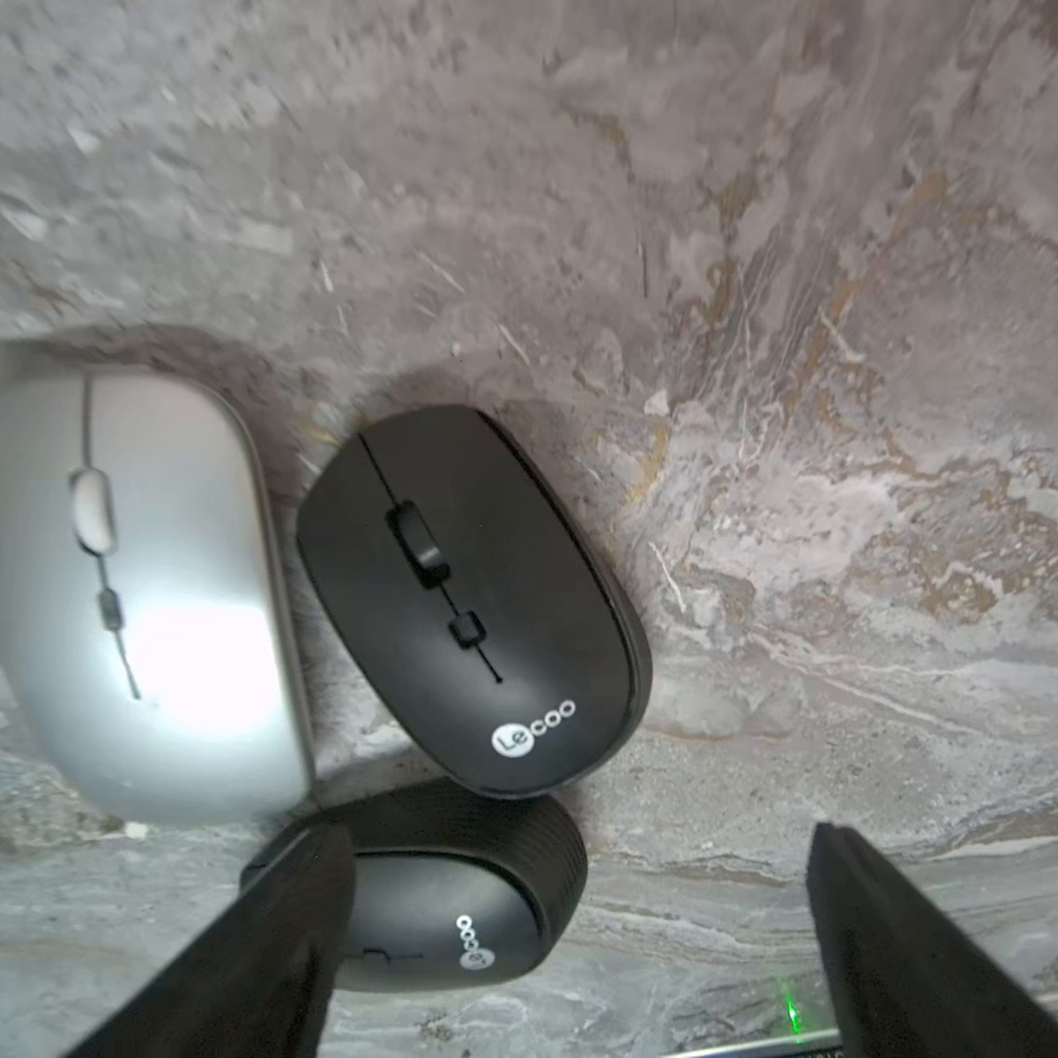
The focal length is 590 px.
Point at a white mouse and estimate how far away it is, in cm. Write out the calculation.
Position in the image: (116, 526)
Opposite edges: (84, 374), (177, 823)
Apparent size = √((177 − 84)² + (823 − 374)²) = 459 px
Actual size ≈ 9.9 cm
Distance = focal length × actual size / apparent size = 590 × 9.9 / 459 = 12.7 cm
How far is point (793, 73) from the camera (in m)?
0.121
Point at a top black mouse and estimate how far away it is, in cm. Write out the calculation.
Position in the image: (487, 622)
Opposite edges: (354, 437), (591, 768)
Apparent size = √((591 − 354)² + (768 − 437)²) = 407 px
Actual size ≈ 8.9 cm
Distance = focal length × actual size / apparent size = 590 × 8.9 / 407 = 12.9 cm
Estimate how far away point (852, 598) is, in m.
0.170
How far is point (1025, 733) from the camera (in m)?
0.199
